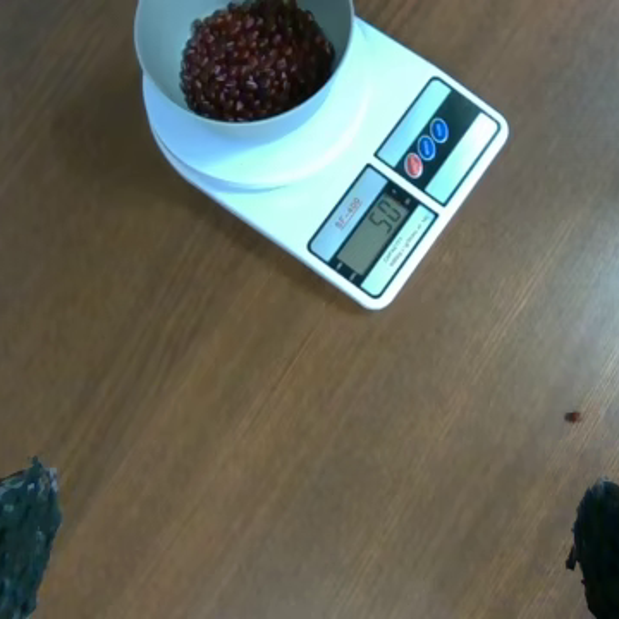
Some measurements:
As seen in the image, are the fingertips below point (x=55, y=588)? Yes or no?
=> no
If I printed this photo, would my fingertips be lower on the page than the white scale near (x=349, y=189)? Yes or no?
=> yes
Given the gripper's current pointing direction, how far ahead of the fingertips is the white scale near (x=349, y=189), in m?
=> 0.28
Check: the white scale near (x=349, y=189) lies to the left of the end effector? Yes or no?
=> no
